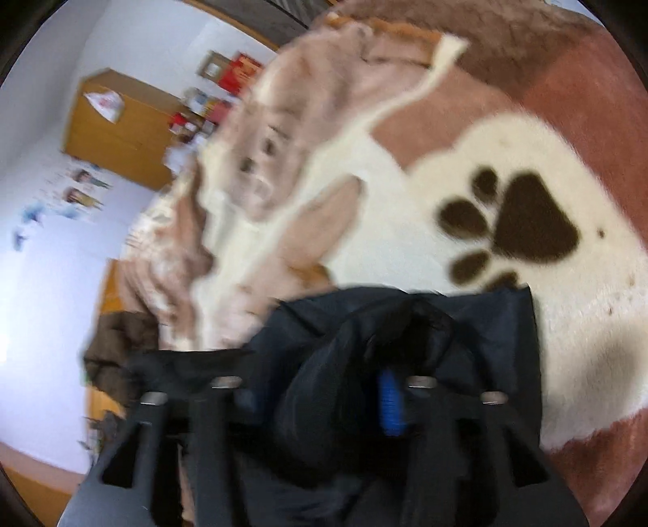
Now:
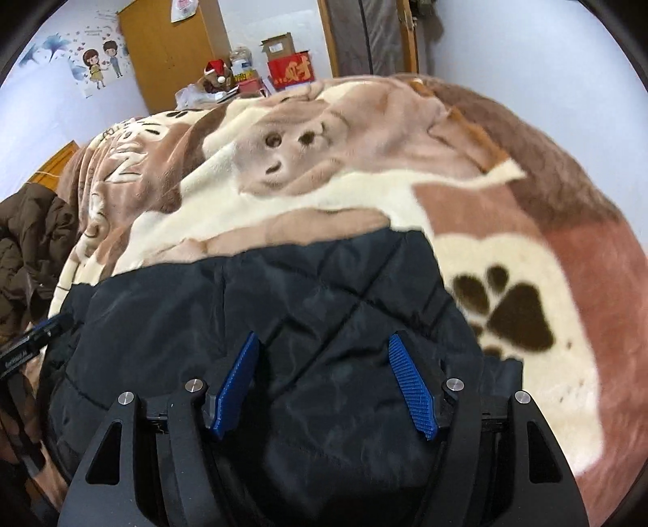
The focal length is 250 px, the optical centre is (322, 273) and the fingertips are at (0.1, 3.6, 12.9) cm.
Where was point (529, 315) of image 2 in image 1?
[535, 213]
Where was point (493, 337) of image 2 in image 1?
[502, 260]
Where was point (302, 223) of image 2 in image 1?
[304, 228]
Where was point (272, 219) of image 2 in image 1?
[282, 238]
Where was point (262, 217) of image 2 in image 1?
[273, 239]
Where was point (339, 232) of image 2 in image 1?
[332, 221]
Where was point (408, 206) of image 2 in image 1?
[371, 155]
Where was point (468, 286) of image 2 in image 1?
[456, 213]
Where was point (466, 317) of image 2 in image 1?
[465, 250]
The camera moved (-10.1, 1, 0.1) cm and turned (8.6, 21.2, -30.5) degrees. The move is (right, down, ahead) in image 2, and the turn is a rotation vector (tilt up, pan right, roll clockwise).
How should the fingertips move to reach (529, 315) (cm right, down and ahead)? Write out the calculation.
Match in image 1: (535, 213)
Lens distortion: too large to triangulate
Estimated depth ≈ 17.3 cm
Right of the camera ≈ 19.6 cm
Down from the camera ≈ 4.0 cm
Offset = (right, down, depth) − fingertips = (19.6, 4.0, 17.3) − (0.1, 3.6, 12.9) = (19.5, 0.4, 4.4) cm
If I closed now, would that point be between the fingertips? no
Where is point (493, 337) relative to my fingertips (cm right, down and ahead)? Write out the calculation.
Match in image 1: (502, 260)
Lens distortion: too large to triangulate
Estimated depth ≈ 18.1 cm
Right of the camera ≈ 15.4 cm
Down from the camera ≈ 5.7 cm
Offset = (right, down, depth) − fingertips = (15.4, 5.7, 18.1) − (0.1, 3.6, 12.9) = (15.3, 2.1, 5.2) cm
If I closed now, would that point be between the fingertips? no
